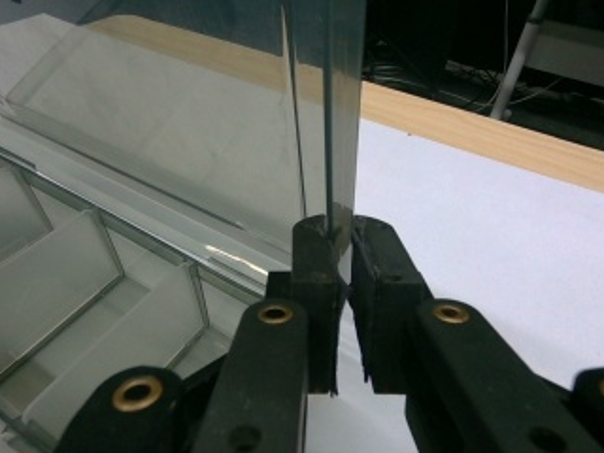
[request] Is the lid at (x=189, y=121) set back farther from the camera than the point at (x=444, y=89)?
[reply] No.
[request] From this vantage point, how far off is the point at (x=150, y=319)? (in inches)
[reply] 5.1 inches.
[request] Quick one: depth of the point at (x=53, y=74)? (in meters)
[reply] 0.139 meters.
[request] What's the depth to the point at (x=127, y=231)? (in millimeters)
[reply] 150 millimeters.
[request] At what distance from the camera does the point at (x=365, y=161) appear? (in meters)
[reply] 0.254 meters.
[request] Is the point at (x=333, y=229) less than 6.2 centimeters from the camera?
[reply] No.
